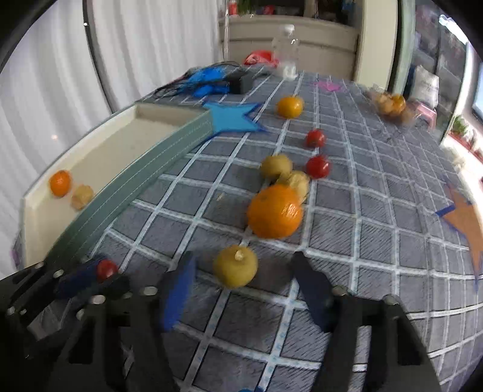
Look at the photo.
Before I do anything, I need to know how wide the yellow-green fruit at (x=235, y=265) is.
about 27 mm
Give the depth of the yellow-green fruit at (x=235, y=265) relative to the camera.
about 99 mm
